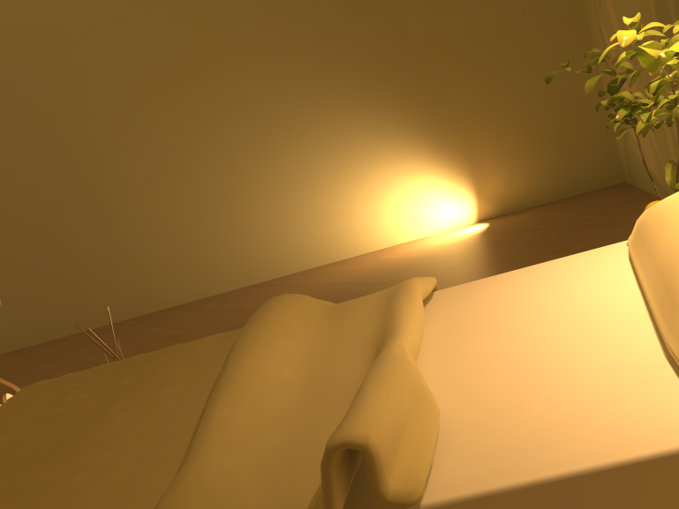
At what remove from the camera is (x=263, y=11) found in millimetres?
4621

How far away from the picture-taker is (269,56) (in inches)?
184

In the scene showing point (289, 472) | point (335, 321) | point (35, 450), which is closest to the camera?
point (289, 472)

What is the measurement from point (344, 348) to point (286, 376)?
17 cm

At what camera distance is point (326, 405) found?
1.33 m

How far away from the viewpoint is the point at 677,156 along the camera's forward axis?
140 inches

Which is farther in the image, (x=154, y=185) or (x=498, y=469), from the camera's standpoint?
(x=154, y=185)

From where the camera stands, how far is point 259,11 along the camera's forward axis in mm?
4626

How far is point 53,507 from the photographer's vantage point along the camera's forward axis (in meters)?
1.24

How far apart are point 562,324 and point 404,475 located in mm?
612

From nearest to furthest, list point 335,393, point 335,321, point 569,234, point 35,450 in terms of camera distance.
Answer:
point 335,393 < point 35,450 < point 335,321 < point 569,234

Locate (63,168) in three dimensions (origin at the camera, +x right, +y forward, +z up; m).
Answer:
(-1.73, 4.92, 0.54)

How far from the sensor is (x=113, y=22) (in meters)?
4.71

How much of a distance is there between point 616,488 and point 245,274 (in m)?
4.11

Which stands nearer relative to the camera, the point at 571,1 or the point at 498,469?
the point at 498,469

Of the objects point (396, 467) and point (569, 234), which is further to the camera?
point (569, 234)

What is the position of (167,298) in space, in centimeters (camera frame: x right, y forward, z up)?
(-111, 504, -29)

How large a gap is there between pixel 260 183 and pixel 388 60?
41.9 inches

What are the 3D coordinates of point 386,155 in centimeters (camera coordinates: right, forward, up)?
(28, 474, 60)

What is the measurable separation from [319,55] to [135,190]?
55.9 inches

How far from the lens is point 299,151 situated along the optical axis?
4773mm

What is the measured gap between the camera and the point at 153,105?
4788 mm

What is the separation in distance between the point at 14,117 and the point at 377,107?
7.39ft
